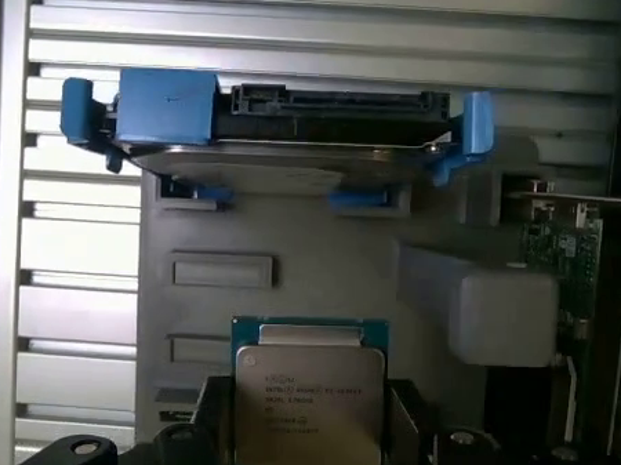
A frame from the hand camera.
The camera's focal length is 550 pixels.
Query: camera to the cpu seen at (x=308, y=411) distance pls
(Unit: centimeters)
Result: The camera is 13.7 cm from the cpu seen at (x=308, y=411).
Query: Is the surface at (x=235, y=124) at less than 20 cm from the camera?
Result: yep
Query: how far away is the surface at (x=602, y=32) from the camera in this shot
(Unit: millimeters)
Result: About 312 mm.
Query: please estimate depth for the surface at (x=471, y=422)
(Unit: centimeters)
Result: Estimated at 30.5 cm.
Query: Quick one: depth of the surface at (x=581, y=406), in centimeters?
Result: Close to 23.8 cm.
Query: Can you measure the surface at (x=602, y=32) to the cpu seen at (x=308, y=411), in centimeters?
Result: roughly 28.3 cm
